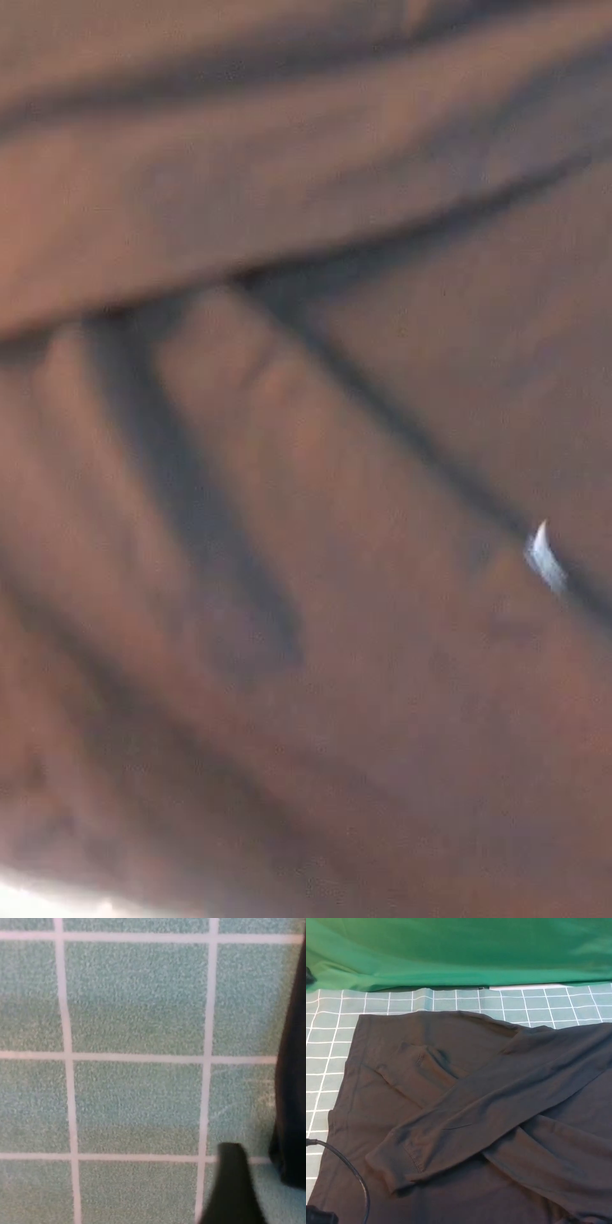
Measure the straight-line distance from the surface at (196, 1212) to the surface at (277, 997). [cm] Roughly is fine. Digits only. 9
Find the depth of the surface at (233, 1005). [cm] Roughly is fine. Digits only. 13
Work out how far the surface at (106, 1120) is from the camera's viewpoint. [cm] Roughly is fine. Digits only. 14
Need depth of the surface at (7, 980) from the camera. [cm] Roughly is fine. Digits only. 13
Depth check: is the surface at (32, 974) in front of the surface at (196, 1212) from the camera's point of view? Yes
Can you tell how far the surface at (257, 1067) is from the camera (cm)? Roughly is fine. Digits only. 14
